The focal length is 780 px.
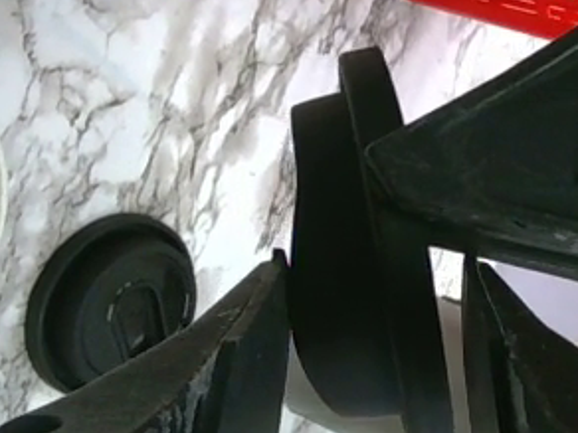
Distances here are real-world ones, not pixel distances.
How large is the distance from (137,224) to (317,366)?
0.821 ft

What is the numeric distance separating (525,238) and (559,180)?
1.2 centimetres

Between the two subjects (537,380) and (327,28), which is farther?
(327,28)

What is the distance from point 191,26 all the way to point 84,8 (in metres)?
0.06

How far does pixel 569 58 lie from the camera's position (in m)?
0.13

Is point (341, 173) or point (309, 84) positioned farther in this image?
point (309, 84)

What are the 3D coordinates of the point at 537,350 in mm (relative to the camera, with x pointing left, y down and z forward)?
(-31, 17, 96)

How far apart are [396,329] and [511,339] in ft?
0.11

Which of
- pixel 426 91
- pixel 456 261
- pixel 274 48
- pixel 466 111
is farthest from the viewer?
pixel 456 261

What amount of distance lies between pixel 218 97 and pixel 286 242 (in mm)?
110

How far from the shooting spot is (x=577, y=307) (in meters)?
0.68

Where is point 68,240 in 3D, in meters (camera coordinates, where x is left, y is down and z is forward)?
(0.096, 0.010, 0.362)

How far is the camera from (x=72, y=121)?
35.0cm

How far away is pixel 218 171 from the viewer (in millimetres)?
424

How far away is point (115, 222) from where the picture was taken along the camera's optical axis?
0.37 metres

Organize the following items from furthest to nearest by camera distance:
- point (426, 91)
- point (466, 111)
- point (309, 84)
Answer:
point (426, 91) > point (309, 84) > point (466, 111)

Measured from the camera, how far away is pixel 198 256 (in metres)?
0.43

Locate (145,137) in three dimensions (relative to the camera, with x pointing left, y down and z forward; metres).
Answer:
(0.067, -0.038, 0.381)

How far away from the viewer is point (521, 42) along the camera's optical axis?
667 millimetres

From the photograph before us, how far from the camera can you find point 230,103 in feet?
1.37

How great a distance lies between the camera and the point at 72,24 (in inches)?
13.30

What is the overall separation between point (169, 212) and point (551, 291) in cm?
42.9

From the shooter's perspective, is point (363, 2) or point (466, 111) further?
point (363, 2)
